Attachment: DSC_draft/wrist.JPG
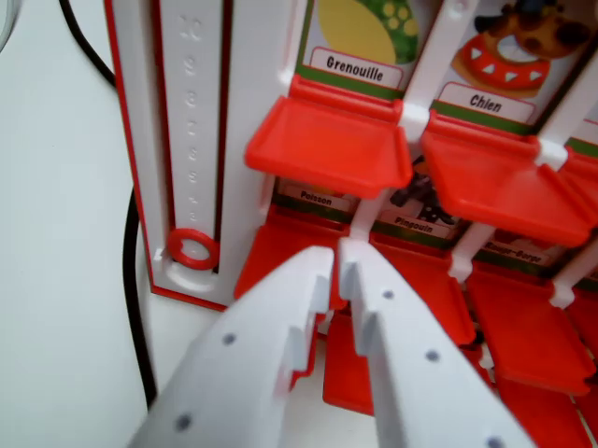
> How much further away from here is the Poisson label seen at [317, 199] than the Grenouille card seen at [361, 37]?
Looks like 3.0 cm.
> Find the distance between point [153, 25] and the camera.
Approximately 7.2 cm.
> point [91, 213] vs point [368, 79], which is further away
The more distant is point [91, 213].
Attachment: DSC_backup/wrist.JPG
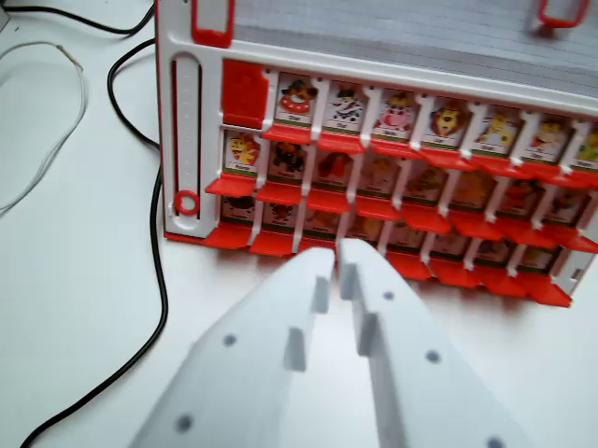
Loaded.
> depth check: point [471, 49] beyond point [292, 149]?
No
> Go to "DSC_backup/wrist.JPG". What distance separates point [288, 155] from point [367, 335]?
Looks like 16.0 cm.
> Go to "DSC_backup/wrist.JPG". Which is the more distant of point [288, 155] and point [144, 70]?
Point [144, 70].
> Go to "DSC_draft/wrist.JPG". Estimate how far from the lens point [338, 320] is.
12.0 cm, roughly.
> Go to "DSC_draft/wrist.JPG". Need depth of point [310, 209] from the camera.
10.2 cm or so.
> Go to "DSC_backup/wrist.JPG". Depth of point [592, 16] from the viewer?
It's 16.3 cm away.
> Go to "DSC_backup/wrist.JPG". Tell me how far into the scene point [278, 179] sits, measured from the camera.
22.7 cm, roughly.
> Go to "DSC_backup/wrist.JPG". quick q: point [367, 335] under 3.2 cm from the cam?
No
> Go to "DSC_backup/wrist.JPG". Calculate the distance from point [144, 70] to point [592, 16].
Roughly 33.9 cm.
